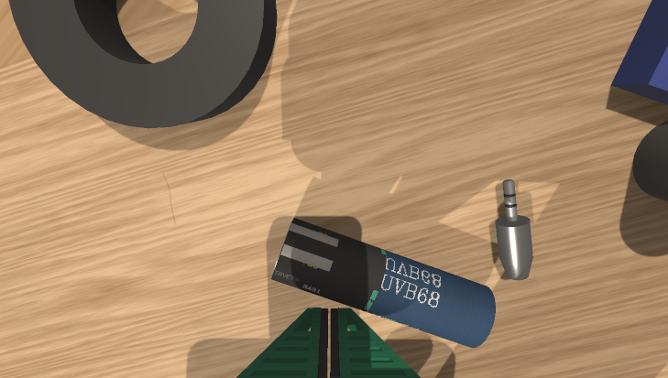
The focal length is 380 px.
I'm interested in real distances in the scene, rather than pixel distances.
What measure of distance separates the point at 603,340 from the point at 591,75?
0.097m

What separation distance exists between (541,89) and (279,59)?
8.3cm

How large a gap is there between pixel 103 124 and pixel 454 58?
0.378 ft

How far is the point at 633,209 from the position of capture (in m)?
0.127

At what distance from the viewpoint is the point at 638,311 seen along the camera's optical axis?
0.447 ft

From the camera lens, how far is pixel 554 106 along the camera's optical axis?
0.119 metres

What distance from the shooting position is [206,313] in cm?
14.2

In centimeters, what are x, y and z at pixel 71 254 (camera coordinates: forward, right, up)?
(13.7, -9.4, -2.4)

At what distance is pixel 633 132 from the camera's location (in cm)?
12.0

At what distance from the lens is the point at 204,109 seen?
10.4cm

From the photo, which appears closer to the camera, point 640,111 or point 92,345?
point 640,111

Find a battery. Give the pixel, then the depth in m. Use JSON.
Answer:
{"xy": [385, 284], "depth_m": 0.114}

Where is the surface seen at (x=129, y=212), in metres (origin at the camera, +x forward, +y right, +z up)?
(0.132, -0.071, -0.008)

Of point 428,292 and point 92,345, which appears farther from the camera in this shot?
point 92,345

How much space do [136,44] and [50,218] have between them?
2.70 inches

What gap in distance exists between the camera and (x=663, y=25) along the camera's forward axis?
0.338 feet

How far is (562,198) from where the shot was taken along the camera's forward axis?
0.126m

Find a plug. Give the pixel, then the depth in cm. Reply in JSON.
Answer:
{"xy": [514, 237], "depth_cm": 12.0}
